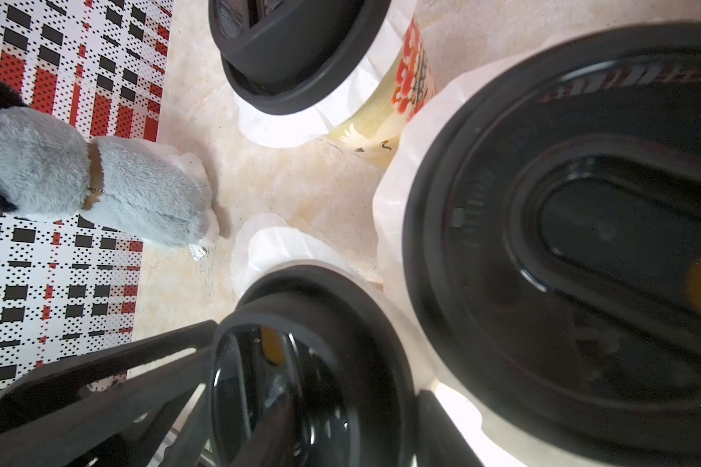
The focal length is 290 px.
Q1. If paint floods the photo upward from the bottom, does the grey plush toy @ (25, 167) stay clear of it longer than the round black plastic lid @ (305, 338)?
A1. yes

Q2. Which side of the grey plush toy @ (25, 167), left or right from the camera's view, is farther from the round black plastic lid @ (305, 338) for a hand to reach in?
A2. left

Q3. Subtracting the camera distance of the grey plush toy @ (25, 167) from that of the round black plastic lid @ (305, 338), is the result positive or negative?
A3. negative

